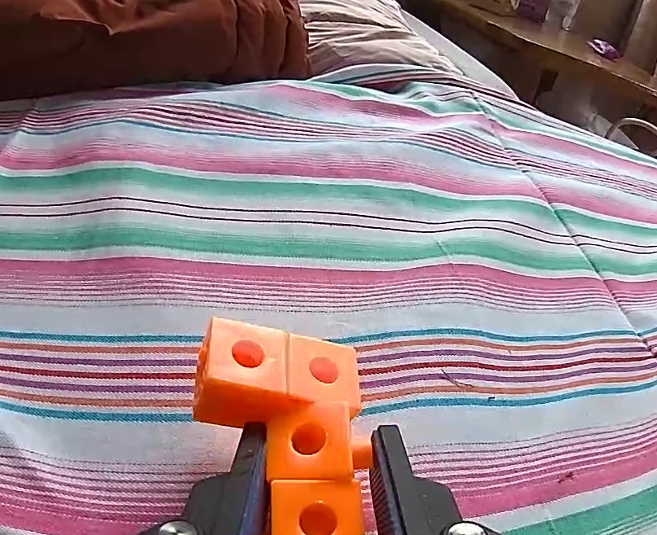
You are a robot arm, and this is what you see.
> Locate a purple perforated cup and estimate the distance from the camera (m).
I don't see the purple perforated cup anywhere in the frame.
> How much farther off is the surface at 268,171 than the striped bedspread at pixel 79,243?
Just about 0.067m.
